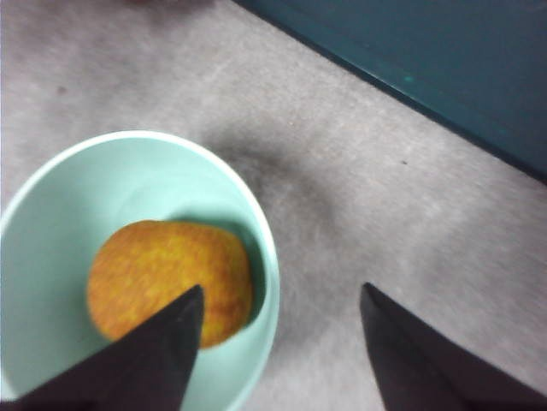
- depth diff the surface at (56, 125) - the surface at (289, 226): 3.1 centimeters
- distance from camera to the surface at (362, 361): 17.6 centimeters
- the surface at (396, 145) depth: 18.8 centimeters
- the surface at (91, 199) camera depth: 17.5 centimeters
